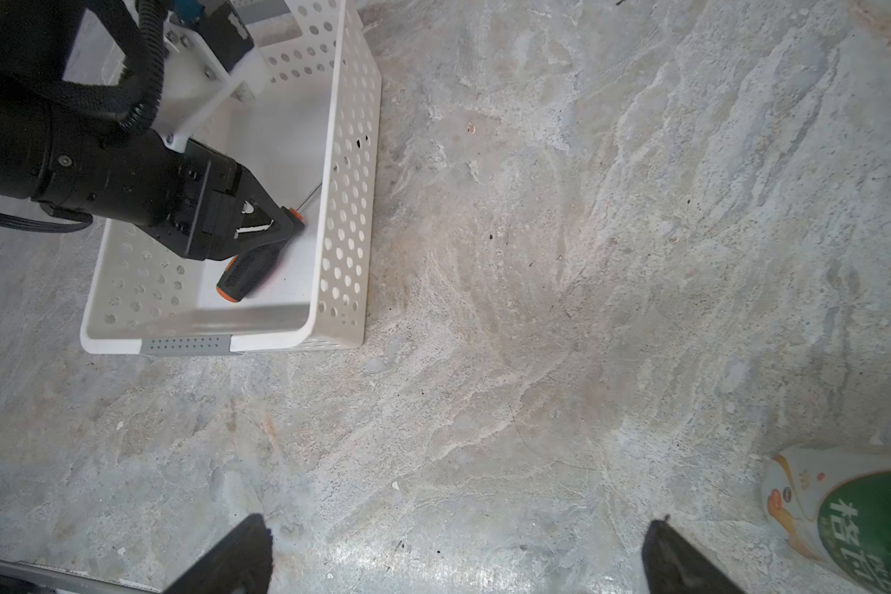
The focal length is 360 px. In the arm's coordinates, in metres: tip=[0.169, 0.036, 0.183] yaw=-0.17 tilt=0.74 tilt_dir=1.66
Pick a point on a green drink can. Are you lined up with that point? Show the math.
Green drink can: pixel (885, 513)
Going straight down, the gripper lands at: (522, 463)
Offset right in the image ≈ 0.149 m
Offset up in the image ≈ -0.006 m
Image right, in the arm's axes = (cos(yaw), sin(yaw)) = (cos(-0.17), sin(-0.17)) = (0.986, -0.169)
Image up, in the arm's axes = (-sin(yaw), cos(yaw)) = (0.169, 0.986)
Move = offset right × image right + offset up × image up = 0.149 × (0.986, -0.169) + (-0.006) × (0.169, 0.986) = (0.146, -0.031) m
Goal = tip + move = (0.169, 0.036) + (0.146, -0.031) = (0.315, 0.005) m
Length of the move = √(0.146² + (-0.031)²) = 0.149 m
Lined up (within 0.02 m)? 0.149 ≥ 0.02, so no
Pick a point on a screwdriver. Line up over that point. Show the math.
Screwdriver: pixel (249, 268)
Going straight down, the gripper lands at: (522, 463)
Offset right in the image ≈ -0.244 m
Offset up in the image ≈ 0.160 m
Image right, in the arm's axes = (cos(yaw), sin(yaw)) = (cos(-0.17), sin(-0.17)) = (0.986, -0.169)
Image up, in the arm's axes = (-sin(yaw), cos(yaw)) = (0.169, 0.986)
Move = offset right × image right + offset up × image up = -0.244 × (0.986, -0.169) + 0.160 × (0.169, 0.986) = (-0.214, 0.199) m
Goal = tip + move = (0.169, 0.036) + (-0.214, 0.199) = (-0.045, 0.235) m
Length of the move = √((-0.214)² + 0.199²) = 0.292 m
Lined up already (within 0.02 m)? 0.292 ≥ 0.02, so no
